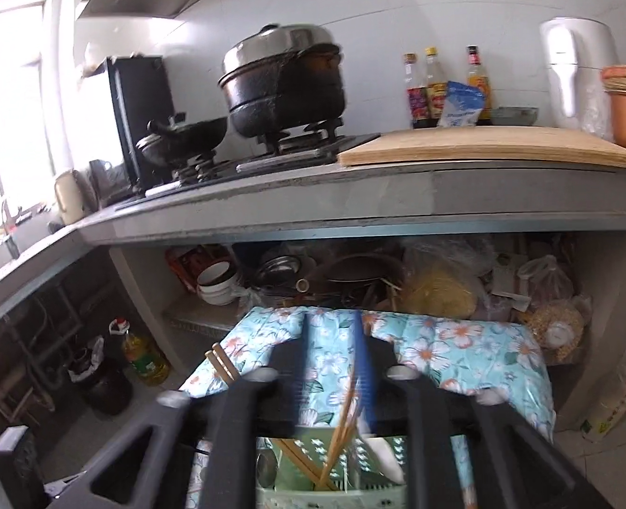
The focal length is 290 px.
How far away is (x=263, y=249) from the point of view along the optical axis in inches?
43.89

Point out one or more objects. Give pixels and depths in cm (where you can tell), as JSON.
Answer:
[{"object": "holder", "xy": [314, 502]}, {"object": "grey counter", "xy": [379, 202], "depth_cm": 36.0}, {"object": "wooden board", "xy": [487, 146], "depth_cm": 27.4}]

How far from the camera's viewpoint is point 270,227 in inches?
17.70

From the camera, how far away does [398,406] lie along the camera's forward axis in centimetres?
6.9

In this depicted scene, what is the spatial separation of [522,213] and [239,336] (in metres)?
0.535

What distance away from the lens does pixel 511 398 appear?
0.891ft

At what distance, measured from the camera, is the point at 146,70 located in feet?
2.941

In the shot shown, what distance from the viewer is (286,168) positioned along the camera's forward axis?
1.550ft

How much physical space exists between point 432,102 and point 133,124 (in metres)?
1.071

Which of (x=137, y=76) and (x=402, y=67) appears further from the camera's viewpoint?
(x=137, y=76)

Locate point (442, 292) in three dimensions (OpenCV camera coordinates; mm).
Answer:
(296, 87, 610)

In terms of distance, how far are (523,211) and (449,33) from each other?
0.672 m

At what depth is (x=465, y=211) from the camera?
31.9 centimetres

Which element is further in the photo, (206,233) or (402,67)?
(402,67)

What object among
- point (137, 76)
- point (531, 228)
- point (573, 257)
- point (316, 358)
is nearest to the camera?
point (531, 228)

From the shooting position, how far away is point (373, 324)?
1.485ft

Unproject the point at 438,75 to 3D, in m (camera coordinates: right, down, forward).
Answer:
(0.339, -0.492, 0.625)

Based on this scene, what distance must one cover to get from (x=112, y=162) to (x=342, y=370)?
159.0cm
